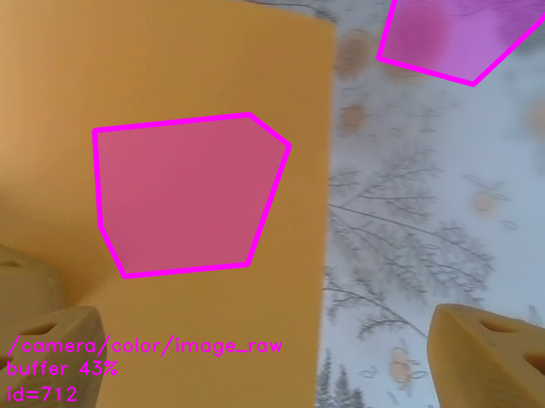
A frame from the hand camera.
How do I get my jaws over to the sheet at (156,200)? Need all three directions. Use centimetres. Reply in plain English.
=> The sheet at (156,200) is 3.0 cm to the left, 0.9 cm up and 3.7 cm forward.
